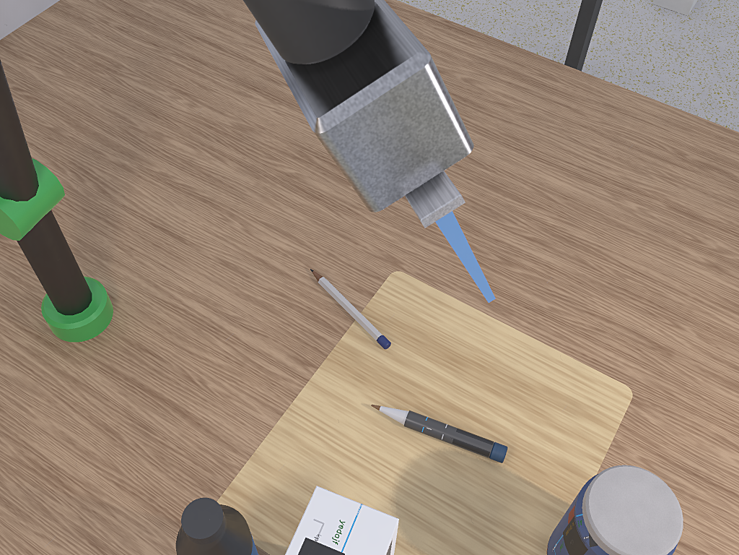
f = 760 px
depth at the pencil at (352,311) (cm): 84.8
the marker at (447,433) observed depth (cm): 75.5
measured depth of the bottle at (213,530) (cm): 54.0
